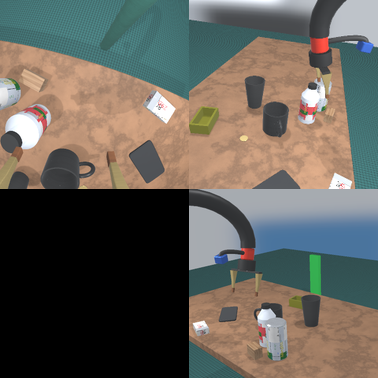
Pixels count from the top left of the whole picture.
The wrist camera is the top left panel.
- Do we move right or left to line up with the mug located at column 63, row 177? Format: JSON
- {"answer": "left"}
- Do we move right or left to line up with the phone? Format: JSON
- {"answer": "right"}
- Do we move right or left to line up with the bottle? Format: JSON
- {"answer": "left"}
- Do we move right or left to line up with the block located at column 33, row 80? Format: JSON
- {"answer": "left"}
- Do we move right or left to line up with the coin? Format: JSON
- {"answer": "right"}
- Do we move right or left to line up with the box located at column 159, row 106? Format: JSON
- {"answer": "right"}
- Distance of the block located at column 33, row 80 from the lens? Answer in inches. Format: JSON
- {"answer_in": 10.3}
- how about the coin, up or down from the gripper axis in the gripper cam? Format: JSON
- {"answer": "down"}
